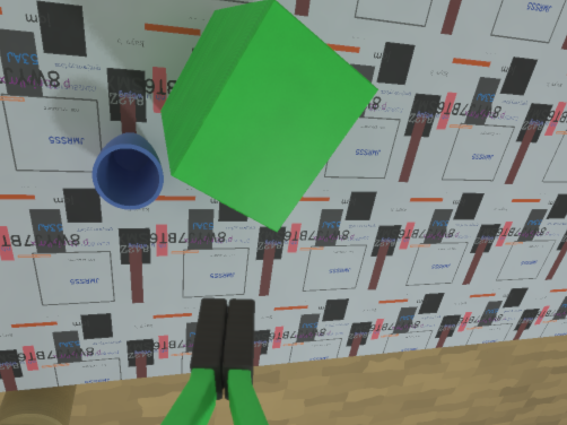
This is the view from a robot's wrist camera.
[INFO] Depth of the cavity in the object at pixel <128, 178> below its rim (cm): 7.2
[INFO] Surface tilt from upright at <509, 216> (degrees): 90
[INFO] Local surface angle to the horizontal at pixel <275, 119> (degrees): 0
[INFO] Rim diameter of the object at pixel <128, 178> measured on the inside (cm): 4.9
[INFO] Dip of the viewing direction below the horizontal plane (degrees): 60
